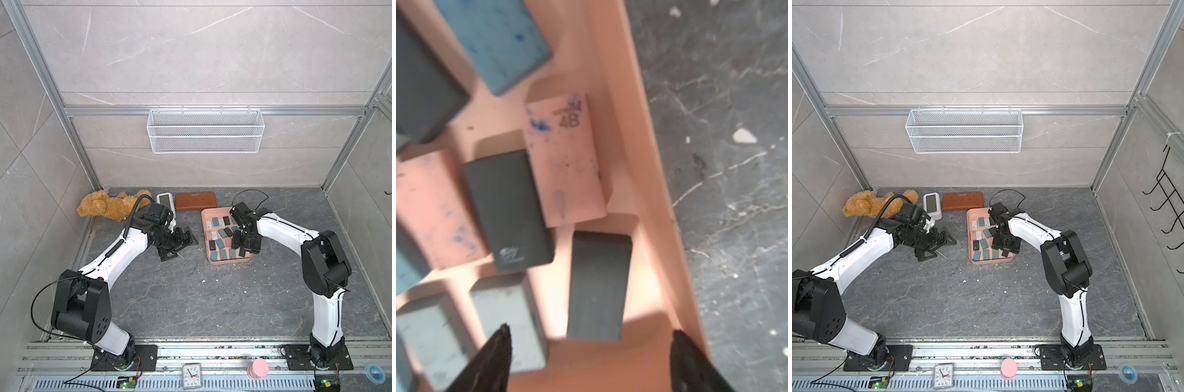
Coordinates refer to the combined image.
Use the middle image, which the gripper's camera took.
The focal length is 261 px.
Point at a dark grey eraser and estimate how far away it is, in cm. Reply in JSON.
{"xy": [597, 287], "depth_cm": 11.7}
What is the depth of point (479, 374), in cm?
7.1
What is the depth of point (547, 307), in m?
0.129
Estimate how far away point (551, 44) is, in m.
0.095
